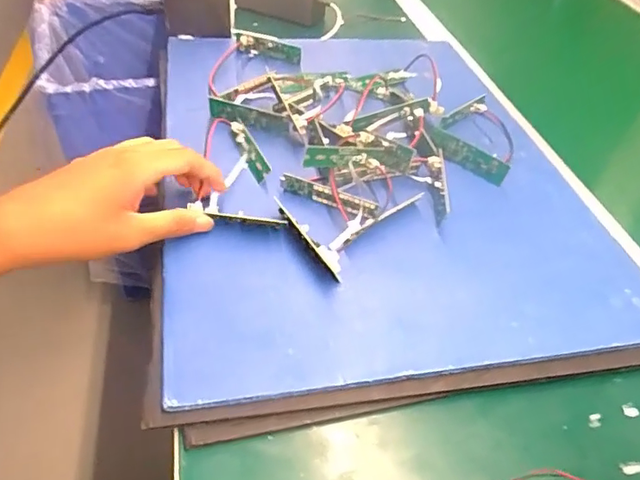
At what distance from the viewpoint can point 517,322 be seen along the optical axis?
346 mm

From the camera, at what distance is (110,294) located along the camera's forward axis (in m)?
1.208

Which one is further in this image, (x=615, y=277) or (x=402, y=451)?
(x=615, y=277)

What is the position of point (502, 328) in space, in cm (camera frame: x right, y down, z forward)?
(12.3, 6.0, 34.1)

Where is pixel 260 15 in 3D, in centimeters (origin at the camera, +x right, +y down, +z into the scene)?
(-8.4, -31.6, 71.0)

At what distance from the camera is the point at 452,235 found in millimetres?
401

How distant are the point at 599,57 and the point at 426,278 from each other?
1.594m

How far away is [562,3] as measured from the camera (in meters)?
1.451

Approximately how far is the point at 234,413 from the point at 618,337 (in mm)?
260

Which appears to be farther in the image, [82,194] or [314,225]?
[314,225]

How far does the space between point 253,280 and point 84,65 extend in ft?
3.324

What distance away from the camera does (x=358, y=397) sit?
1.007ft

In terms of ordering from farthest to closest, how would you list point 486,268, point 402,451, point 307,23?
point 307,23
point 486,268
point 402,451

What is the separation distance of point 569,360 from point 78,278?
1122 mm

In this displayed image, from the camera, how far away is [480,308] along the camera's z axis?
35.3cm

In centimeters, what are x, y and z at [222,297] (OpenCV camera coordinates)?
(-6.6, 3.9, 34.6)

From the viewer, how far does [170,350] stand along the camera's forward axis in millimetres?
316

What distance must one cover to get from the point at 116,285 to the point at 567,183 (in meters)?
1.032

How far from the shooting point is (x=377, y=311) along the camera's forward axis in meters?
0.347

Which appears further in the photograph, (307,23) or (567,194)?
(307,23)

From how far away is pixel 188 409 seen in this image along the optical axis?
0.951 feet

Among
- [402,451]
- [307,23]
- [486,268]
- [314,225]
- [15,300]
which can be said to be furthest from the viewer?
[15,300]

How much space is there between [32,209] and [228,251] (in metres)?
0.129
